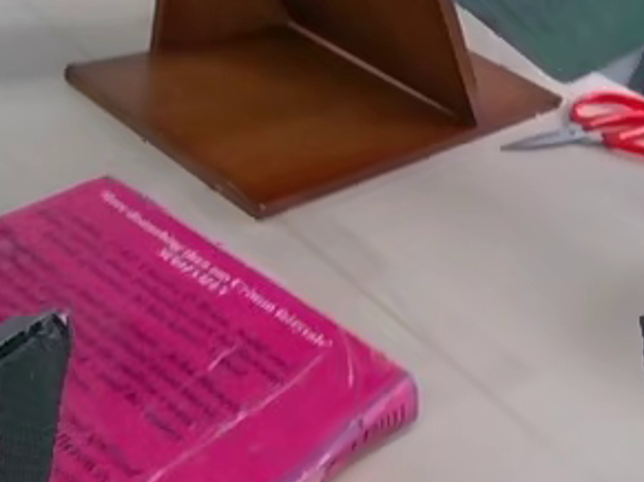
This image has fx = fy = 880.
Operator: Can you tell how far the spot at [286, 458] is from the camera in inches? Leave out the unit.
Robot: 10.5
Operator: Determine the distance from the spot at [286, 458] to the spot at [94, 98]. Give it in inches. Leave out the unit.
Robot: 10.9
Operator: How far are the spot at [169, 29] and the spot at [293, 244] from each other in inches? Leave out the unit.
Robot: 7.5
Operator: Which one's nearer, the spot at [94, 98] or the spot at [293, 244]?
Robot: spot at [293, 244]
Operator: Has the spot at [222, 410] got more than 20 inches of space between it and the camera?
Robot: no
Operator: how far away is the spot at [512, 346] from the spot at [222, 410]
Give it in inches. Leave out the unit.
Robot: 6.2
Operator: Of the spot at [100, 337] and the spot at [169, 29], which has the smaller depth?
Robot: spot at [100, 337]
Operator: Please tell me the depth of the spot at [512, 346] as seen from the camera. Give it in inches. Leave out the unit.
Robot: 15.0
